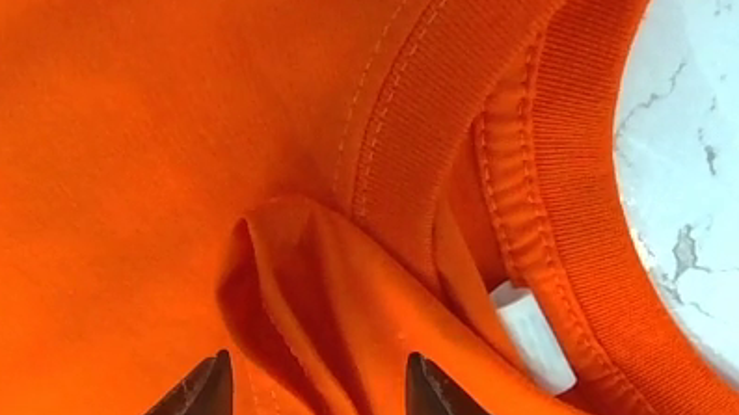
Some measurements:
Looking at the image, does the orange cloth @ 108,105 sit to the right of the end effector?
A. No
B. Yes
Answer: A
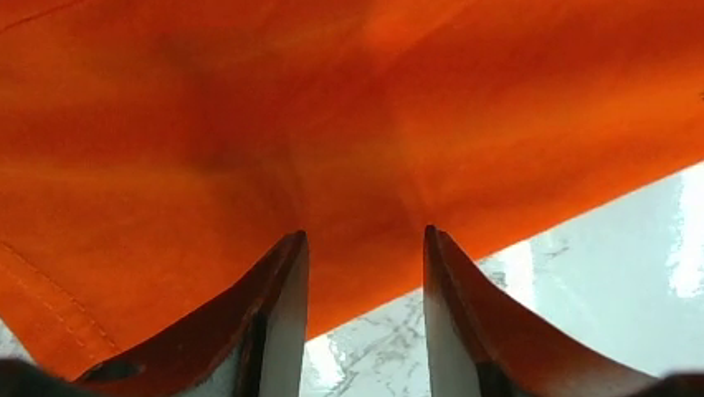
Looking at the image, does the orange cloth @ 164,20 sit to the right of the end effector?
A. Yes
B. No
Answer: B
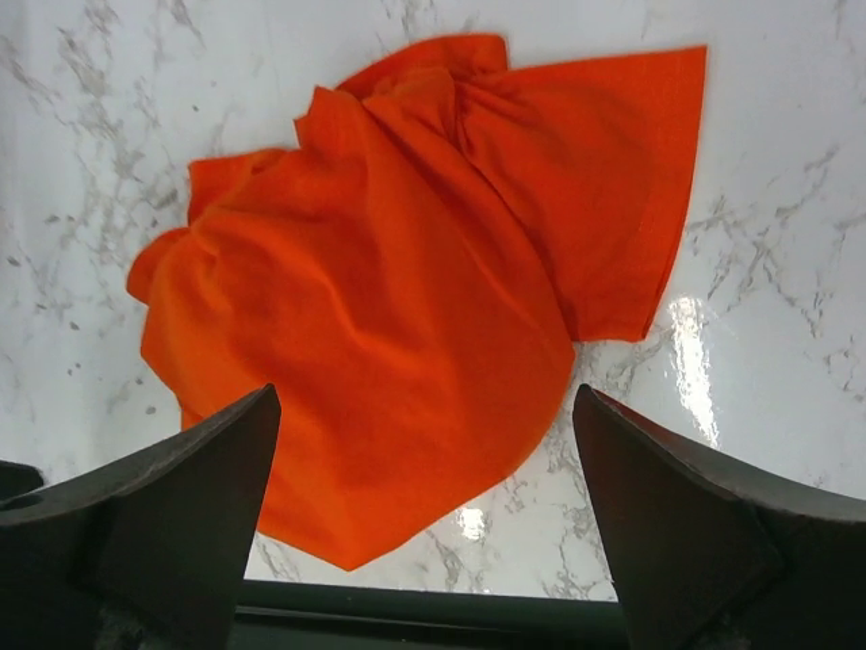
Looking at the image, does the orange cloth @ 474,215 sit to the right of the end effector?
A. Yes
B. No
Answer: A
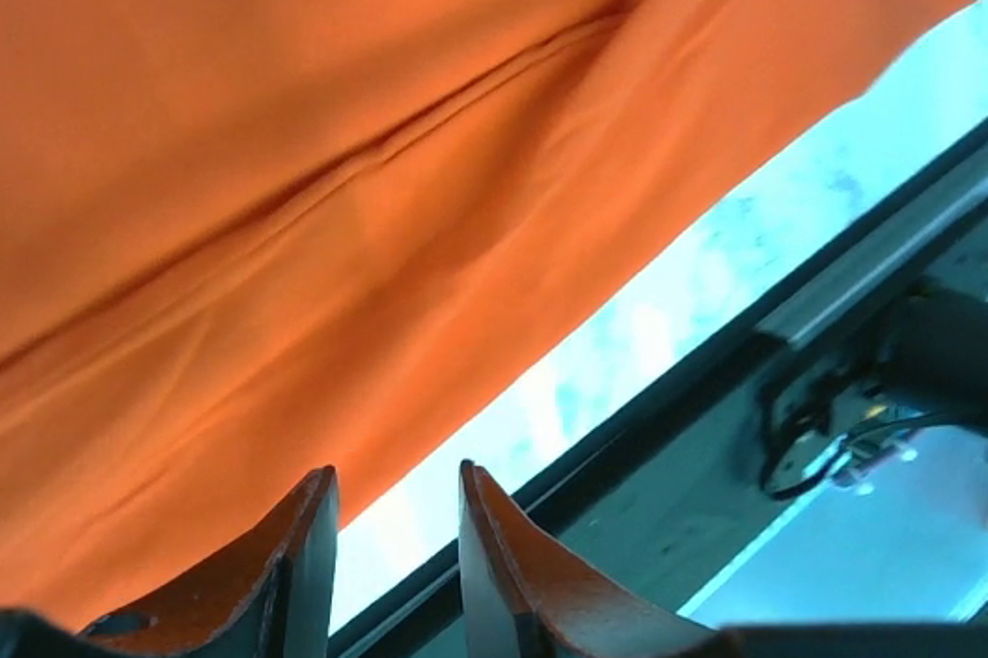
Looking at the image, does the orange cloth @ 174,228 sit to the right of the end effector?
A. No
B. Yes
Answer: A
